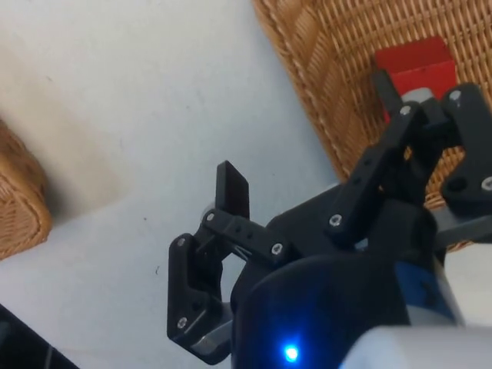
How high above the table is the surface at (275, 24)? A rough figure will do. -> approximately 63 millimetres
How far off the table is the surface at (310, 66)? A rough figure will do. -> approximately 51 millimetres
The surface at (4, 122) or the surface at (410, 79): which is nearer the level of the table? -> the surface at (4, 122)
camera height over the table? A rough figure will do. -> approximately 382 millimetres
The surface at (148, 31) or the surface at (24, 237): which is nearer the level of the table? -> the surface at (148, 31)
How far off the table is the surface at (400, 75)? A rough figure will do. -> approximately 64 millimetres
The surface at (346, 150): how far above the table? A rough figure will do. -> approximately 53 millimetres
